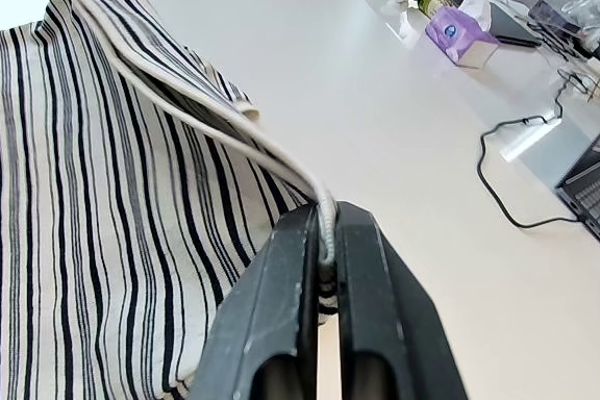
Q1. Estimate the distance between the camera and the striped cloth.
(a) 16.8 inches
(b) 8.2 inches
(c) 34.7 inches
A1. (b) 8.2 inches

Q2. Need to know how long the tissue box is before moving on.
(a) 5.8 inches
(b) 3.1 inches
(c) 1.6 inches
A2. (a) 5.8 inches

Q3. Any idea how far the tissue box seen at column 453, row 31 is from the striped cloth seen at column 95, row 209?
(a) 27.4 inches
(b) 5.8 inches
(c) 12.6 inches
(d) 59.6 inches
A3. (a) 27.4 inches

